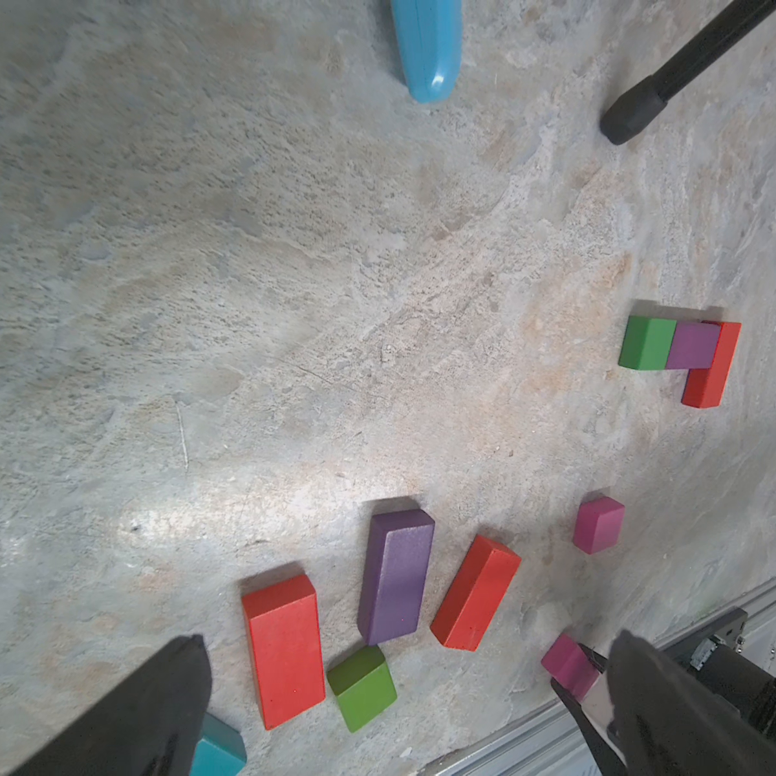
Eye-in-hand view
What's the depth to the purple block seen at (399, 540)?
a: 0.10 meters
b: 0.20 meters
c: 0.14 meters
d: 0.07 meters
b
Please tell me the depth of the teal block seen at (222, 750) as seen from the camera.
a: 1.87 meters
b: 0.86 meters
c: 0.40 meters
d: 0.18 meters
d
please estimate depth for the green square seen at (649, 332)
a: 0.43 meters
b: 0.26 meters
b
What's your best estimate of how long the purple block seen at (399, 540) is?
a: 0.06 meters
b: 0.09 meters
a
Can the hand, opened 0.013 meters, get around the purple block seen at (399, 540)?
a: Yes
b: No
b
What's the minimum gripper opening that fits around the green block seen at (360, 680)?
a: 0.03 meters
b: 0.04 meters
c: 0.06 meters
a
